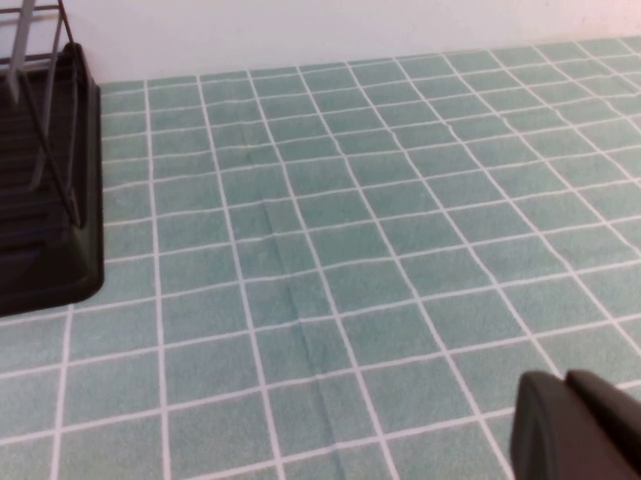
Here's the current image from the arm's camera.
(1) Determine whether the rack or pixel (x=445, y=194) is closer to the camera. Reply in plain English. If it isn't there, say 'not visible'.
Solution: That would be the rack.
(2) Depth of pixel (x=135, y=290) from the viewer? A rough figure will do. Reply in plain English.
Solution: That's 375 millimetres.
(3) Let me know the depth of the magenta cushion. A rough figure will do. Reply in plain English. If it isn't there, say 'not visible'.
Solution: not visible
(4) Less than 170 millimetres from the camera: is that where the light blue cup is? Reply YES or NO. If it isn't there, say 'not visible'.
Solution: not visible
